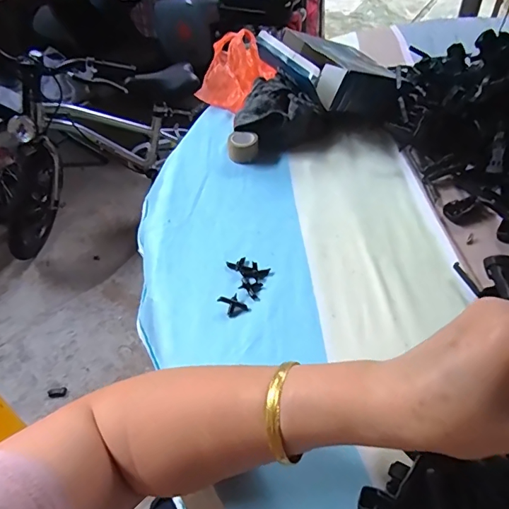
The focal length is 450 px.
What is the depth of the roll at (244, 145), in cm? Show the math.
Opposite edges: (242, 132), (242, 164)
Actual size ~ 4.0 cm
Size in pixels = 164 - 132 = 32 px
Depth = focal length * actual size / size in pixels = 450 * 4.0 / 32 = 56.2 cm
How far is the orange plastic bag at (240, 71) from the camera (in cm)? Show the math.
Opposite edges: (195, 96), (255, 39)
Actual size ~ 12.5 cm
Size in pixels = sqrt((255 - 195)**2 + (96 - 39)**2) = 83 px
Depth = focal length * actual size / size in pixels = 450 * 12.5 / 83 = 67.8 cm
